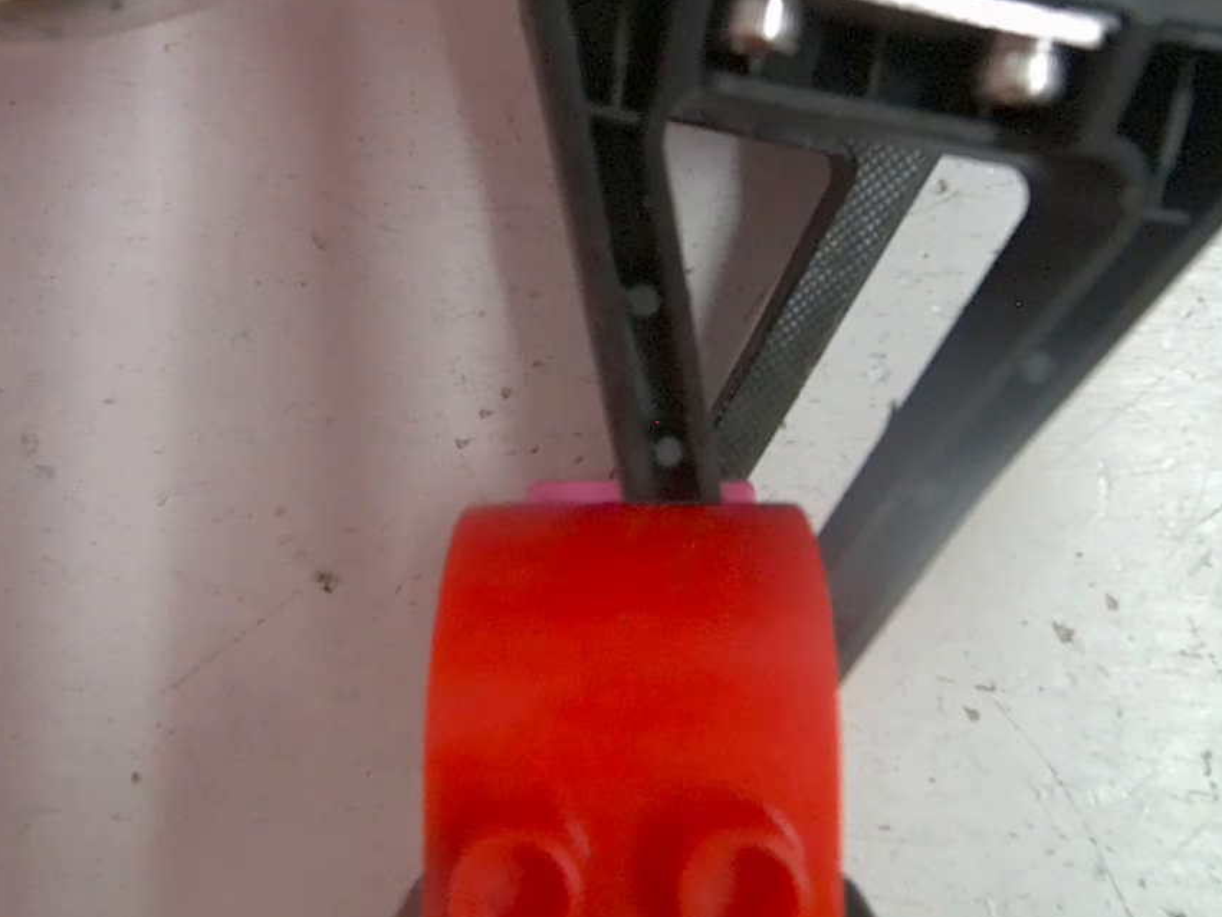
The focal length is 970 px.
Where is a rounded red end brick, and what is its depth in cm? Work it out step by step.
Position in the image: (630, 727)
Edge pixels: (424, 863), (841, 863)
Span in the image = 841 − 424 = 417 px
Physical span ≈ 3.0 cm
Distance from the camera = focal length × physical span ÷ span in the image = 970 × 3.0 ÷ 417 = 7.0 cm
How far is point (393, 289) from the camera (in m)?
0.174
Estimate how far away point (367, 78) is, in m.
0.176
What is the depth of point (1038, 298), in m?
0.092
